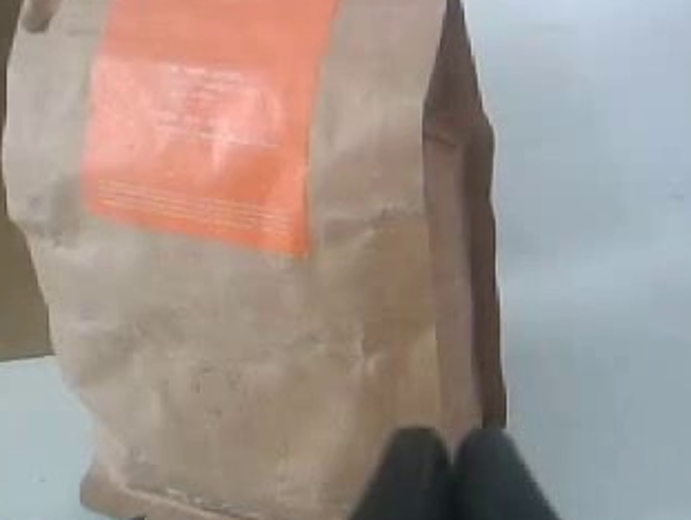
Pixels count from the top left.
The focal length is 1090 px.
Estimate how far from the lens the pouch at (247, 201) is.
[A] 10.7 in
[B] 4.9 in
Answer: A
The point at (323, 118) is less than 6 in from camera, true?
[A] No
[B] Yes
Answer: A
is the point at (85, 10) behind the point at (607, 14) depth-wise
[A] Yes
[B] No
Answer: B
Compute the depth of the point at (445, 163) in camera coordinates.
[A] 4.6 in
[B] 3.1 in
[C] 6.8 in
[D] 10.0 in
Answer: D
